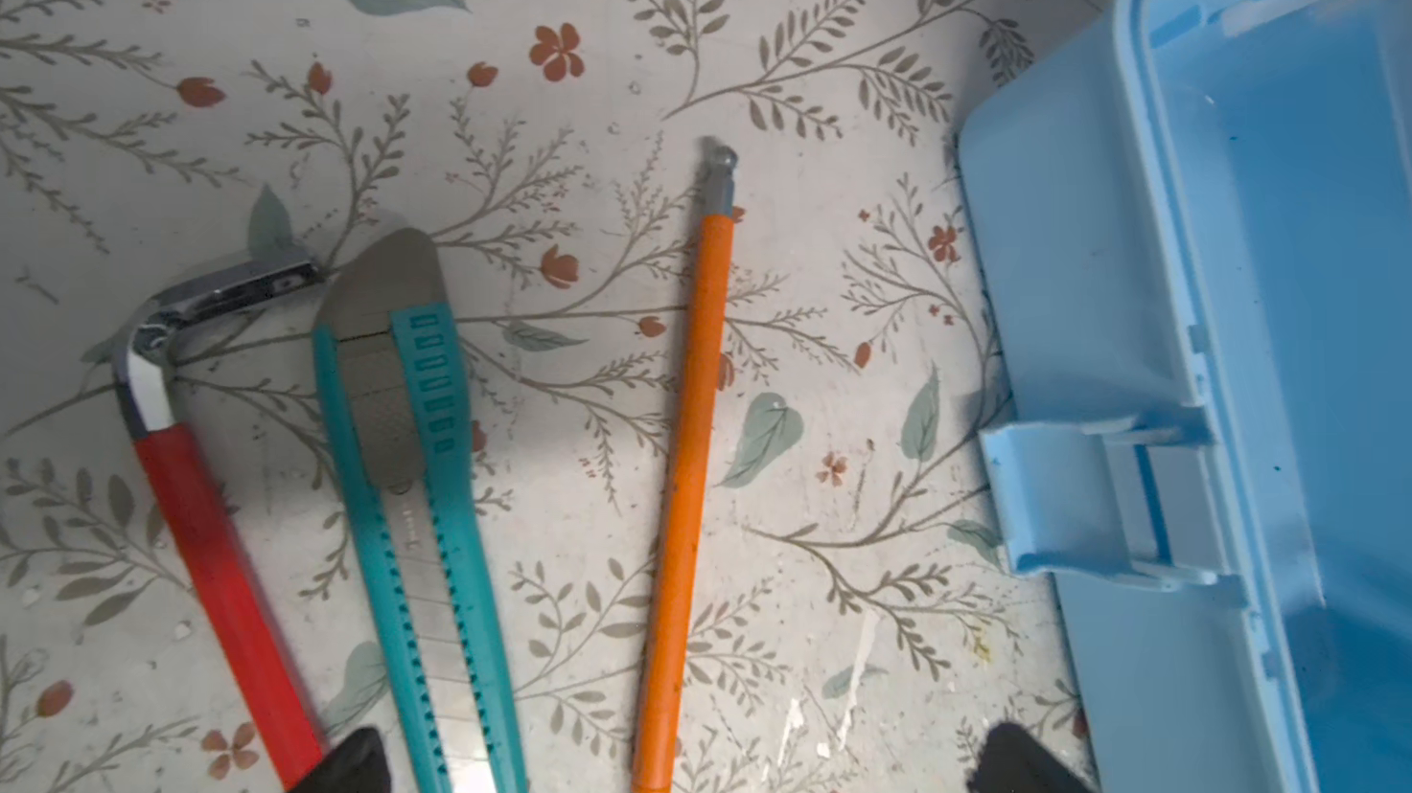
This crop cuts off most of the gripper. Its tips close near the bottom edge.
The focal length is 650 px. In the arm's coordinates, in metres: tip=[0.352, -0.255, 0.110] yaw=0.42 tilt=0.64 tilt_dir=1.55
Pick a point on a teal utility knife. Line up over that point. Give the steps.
Teal utility knife: pixel (385, 335)
Where the gripper would land: (577, 620)
Offset right in the image ≈ -0.051 m
Offset up in the image ≈ 0.071 m
Image right, in the arm's axes = (cos(yaw), sin(yaw)) = (cos(0.42), sin(0.42)) = (0.913, 0.408)
Image up, in the arm's axes = (-sin(yaw), cos(yaw)) = (-0.408, 0.913)
Move = offset right · image right + offset up · image up = -0.051 · (0.913, 0.408) + 0.071 · (-0.408, 0.913) = (-0.076, 0.044) m
Goal = tip + move = (0.352, -0.255) + (-0.076, 0.044) = (0.276, -0.211) m
Length of the move = √((-0.076)² + 0.044²) = 0.088 m
Lined up before the move (within 0.02 m)? 0.088 ≥ 0.02, so no
